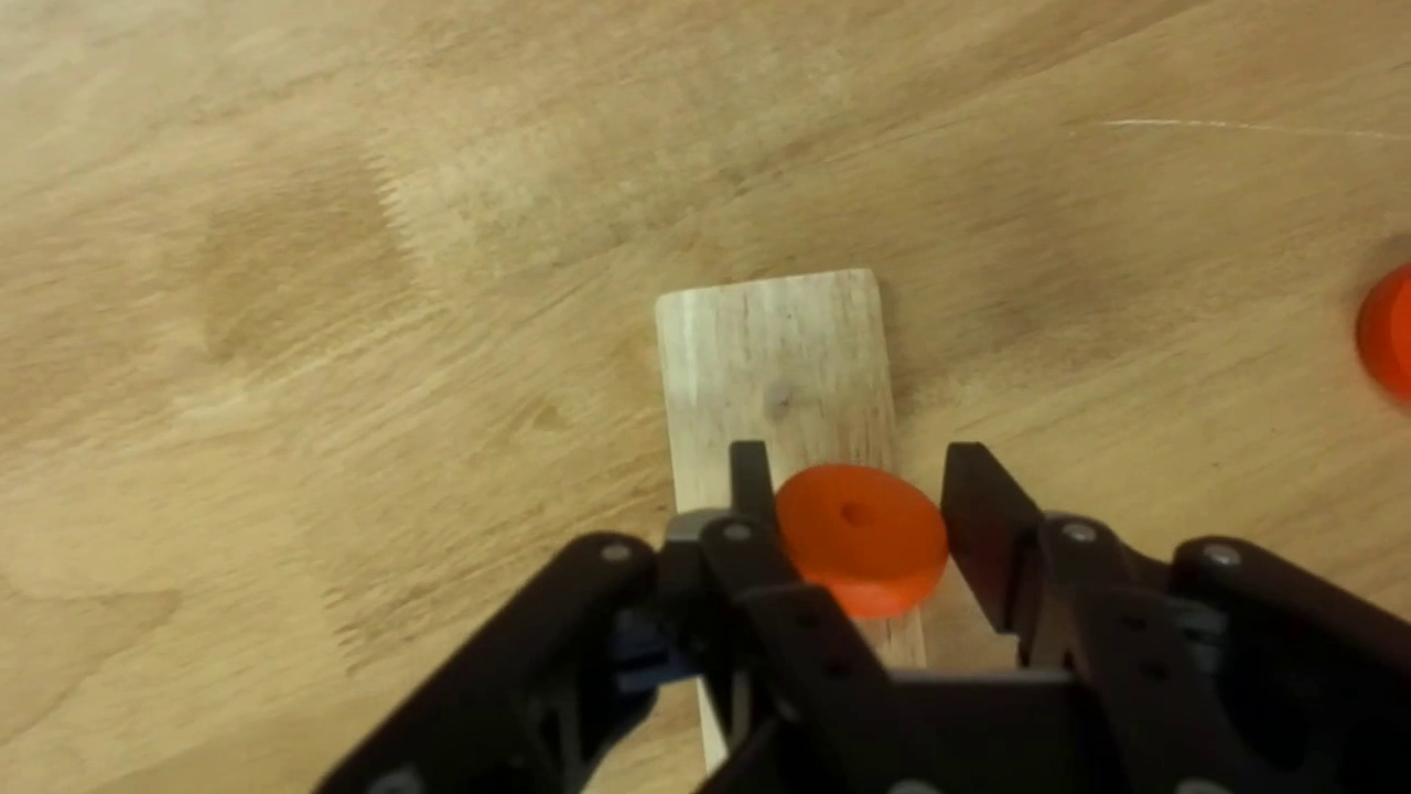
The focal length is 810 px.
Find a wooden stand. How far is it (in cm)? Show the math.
Position in the image: (773, 364)
Endpoints: (666, 402), (888, 375)
Size in pixels = sqrt((888 - 666)^2 + (402 - 375)^2) = 224 px
Actual size: about 5.4 cm
Depth = focal length * actual size / size in pixels = 810 * 5.4 / 224 = 19.5 cm
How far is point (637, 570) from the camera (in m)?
0.114
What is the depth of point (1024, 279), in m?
0.204
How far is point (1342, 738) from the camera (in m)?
0.100
